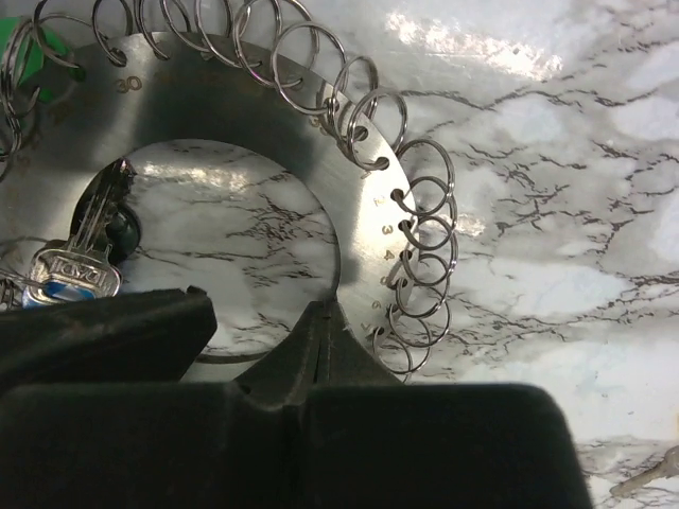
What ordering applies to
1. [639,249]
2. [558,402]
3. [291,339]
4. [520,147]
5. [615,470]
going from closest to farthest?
[291,339], [520,147], [639,249], [558,402], [615,470]

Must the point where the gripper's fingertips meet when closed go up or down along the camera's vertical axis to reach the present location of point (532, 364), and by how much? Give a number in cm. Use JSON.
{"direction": "down", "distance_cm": 2.6}

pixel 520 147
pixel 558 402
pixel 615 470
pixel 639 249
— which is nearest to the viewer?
pixel 520 147

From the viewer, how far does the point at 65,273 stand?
0.128 meters

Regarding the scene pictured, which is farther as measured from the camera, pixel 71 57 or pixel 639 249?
pixel 639 249

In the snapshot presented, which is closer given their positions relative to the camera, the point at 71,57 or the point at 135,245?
the point at 71,57

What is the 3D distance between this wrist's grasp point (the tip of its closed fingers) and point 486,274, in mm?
60

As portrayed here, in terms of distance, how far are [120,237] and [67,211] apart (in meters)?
0.016

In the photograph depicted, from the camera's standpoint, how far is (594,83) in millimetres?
121

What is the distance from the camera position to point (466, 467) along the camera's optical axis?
0.030 metres

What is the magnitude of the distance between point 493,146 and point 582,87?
0.097 feet

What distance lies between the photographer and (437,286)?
0.504 ft

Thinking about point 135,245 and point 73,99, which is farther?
point 135,245

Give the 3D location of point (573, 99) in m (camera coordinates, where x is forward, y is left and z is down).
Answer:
(0.123, -0.069, -0.047)

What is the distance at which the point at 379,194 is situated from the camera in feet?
0.430

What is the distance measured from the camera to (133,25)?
0.351 feet

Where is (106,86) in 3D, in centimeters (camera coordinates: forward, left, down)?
(11.0, 6.3, -4.6)

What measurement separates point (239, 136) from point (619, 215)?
129 mm

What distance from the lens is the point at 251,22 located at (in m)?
0.109

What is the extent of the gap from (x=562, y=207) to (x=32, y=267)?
0.568 ft

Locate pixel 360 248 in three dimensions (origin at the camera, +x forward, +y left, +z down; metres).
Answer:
(0.141, -0.006, -0.003)

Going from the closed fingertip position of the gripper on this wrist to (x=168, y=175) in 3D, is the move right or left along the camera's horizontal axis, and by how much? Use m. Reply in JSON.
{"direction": "left", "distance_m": 0.048}

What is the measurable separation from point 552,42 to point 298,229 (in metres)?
0.092

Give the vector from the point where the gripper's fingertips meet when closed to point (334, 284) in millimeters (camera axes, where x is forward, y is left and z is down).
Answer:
(2, -3, -10)

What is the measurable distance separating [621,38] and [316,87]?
8.6cm

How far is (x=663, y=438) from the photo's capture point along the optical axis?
0.205 m

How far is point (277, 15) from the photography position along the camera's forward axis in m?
0.109
